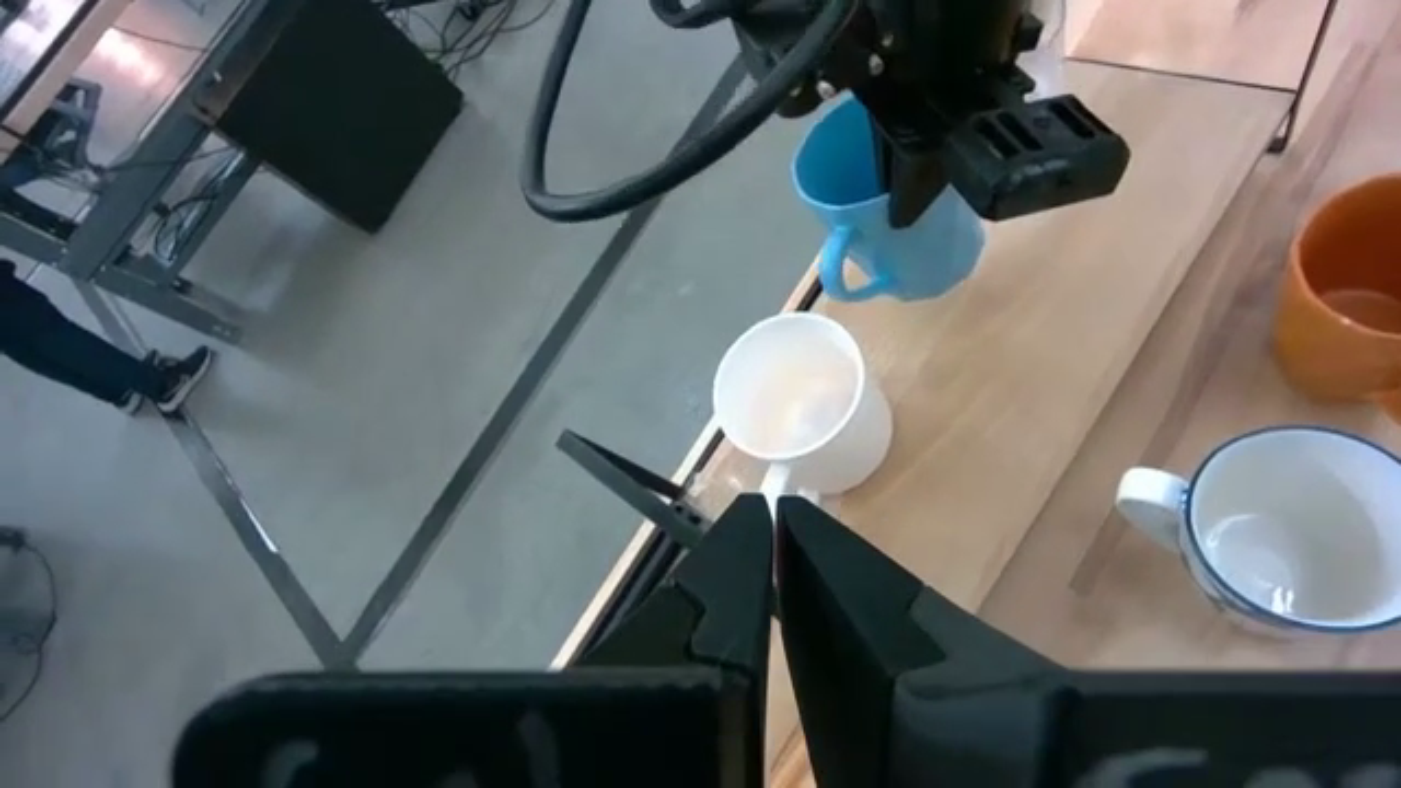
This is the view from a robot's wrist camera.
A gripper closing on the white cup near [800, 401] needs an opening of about 81 mm.
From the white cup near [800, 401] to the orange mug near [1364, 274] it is 315 mm.
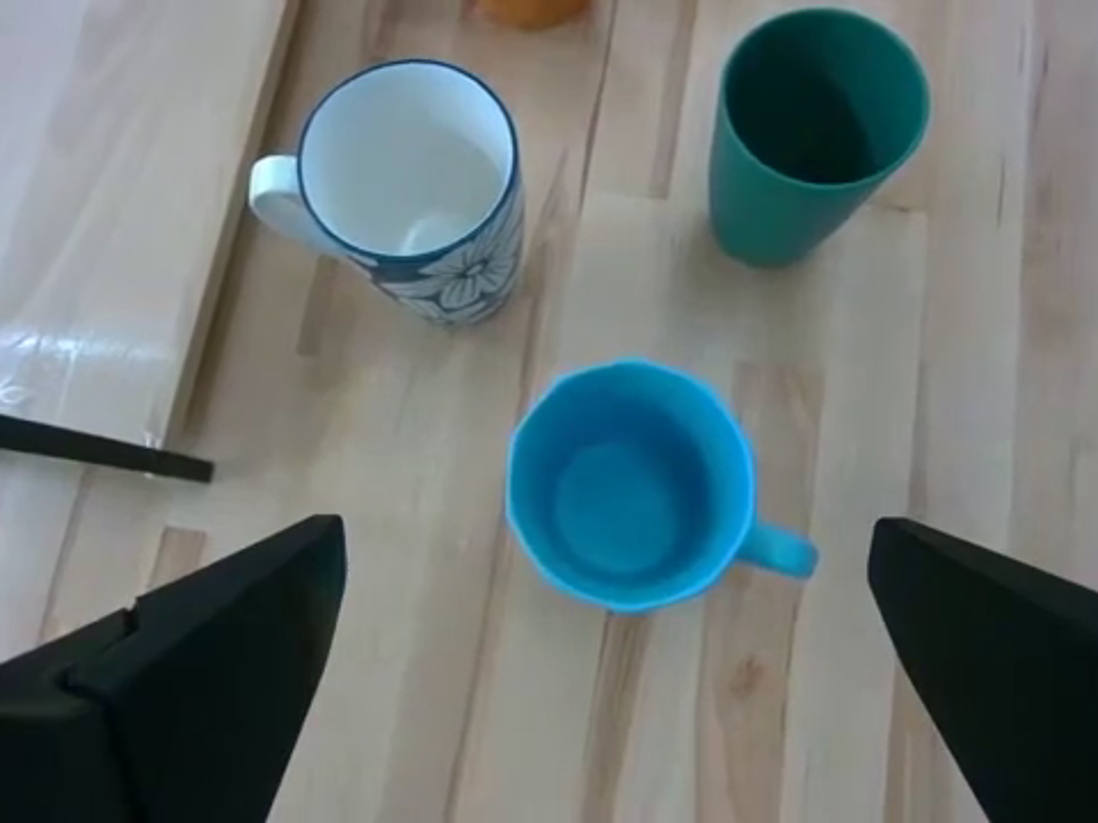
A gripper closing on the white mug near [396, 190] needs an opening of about 93 mm.
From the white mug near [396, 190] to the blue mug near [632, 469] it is 162 mm.
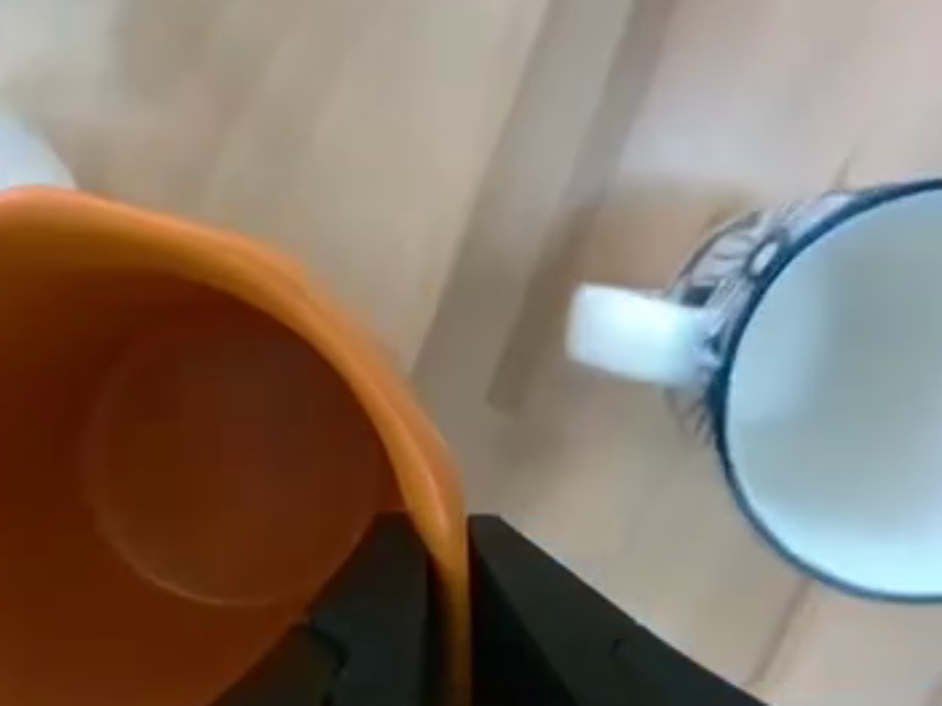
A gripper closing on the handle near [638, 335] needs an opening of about 17 mm.
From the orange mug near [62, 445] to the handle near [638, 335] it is 114 mm.
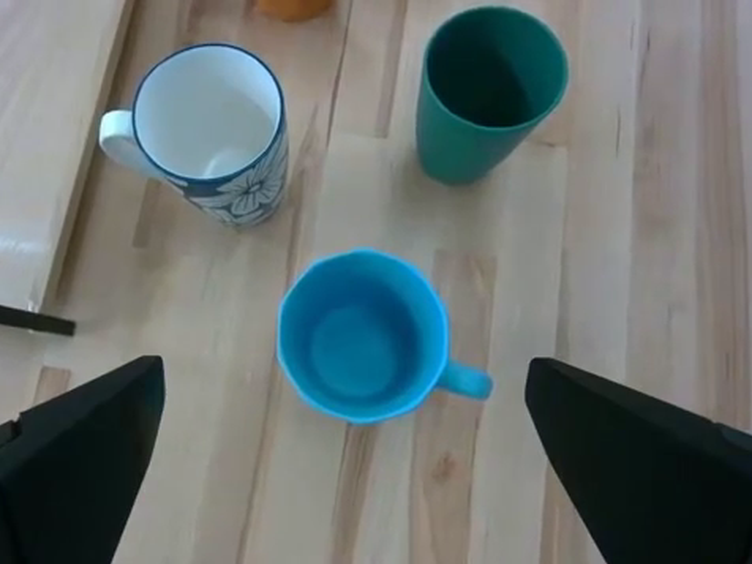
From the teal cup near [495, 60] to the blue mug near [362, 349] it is 202 mm.
